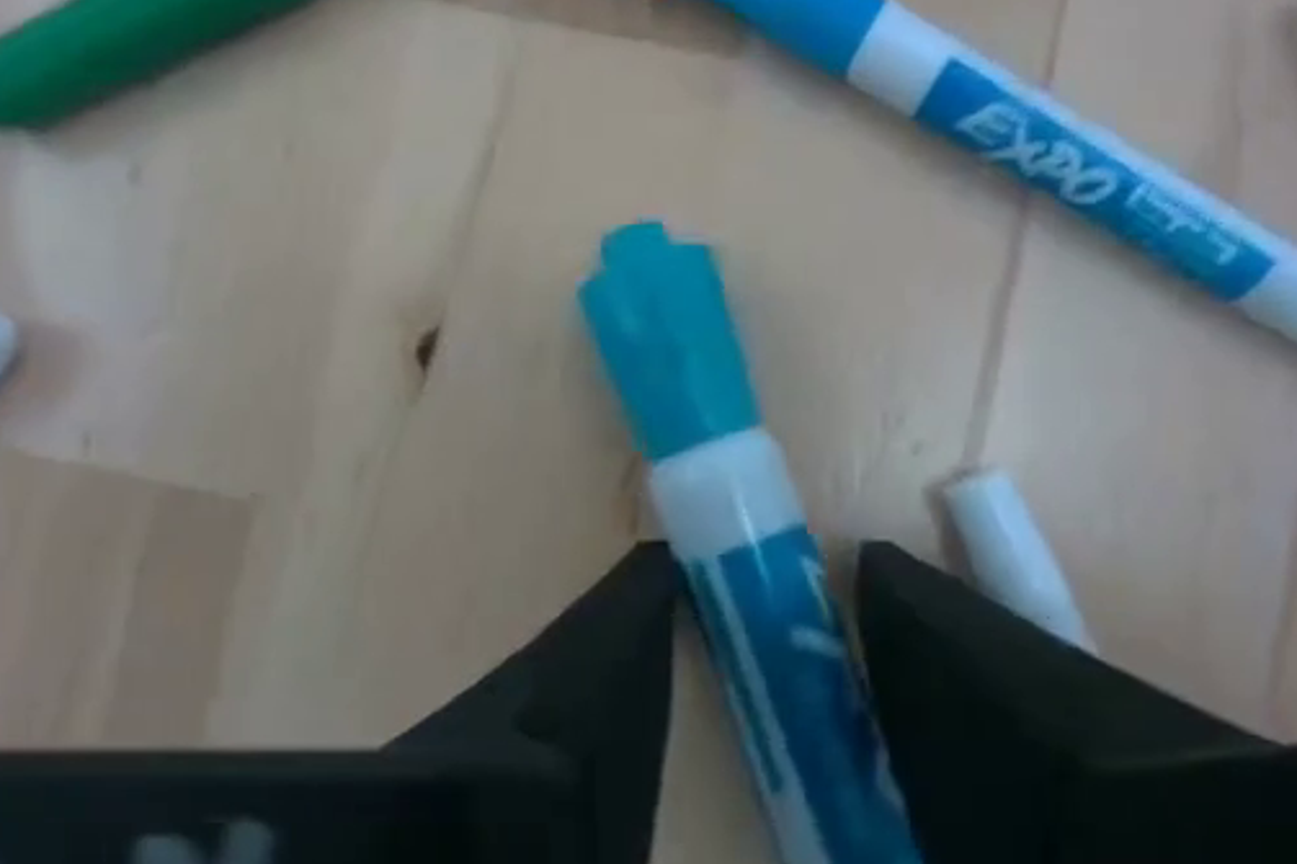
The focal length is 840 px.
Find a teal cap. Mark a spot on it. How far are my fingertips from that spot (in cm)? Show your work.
Where the fingertips would meet: at (767, 570), depth ≈ 10.9 cm
Teal cap: at (651, 300), depth ≈ 10.1 cm
Forward = object depth − fingertip depth = 10.1 − 10.9 = -0.8 cm
Right of the fingertips ≈ -1.5 cm
Down from the fingertips ≈ -3.4 cm
Distance = √(forward² + right² + down²) = √((-0.8)² + (-1.5)² + (-3.4)²) = 3.8 cm
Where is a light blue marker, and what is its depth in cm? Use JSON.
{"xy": [805, 3], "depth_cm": 10.7}
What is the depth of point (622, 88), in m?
0.116
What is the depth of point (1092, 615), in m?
0.112
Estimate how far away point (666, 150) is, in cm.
11.5
